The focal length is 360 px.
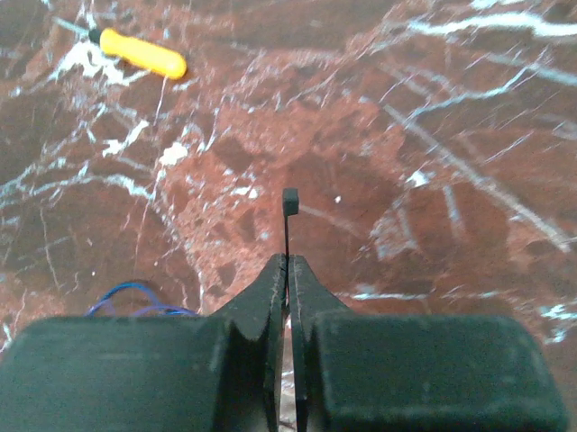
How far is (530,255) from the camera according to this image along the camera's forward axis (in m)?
0.20

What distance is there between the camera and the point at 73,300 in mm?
248

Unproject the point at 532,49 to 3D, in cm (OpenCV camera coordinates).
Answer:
(15.7, -11.0, 22.8)

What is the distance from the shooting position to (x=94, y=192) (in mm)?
264

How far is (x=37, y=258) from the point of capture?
261 mm

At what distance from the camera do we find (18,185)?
0.28 m

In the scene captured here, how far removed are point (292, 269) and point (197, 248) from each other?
135mm

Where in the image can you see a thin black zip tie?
[289, 202]

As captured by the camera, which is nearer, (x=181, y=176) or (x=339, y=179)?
(x=339, y=179)

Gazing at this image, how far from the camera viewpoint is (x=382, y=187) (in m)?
0.23

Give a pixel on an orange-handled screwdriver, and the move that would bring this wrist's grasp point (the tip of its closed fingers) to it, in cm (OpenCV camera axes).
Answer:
(145,53), offset (-10.5, -14.4, 11.7)

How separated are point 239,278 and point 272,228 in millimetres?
39

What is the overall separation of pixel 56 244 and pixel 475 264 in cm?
28.8

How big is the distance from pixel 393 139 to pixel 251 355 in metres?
0.21

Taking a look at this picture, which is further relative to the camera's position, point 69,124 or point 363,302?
point 69,124

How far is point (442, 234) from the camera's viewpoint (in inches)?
8.37

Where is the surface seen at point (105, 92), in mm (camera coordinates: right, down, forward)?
(-150, -102, 283)

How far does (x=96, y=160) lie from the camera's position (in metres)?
0.27

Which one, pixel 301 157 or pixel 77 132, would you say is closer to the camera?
pixel 301 157
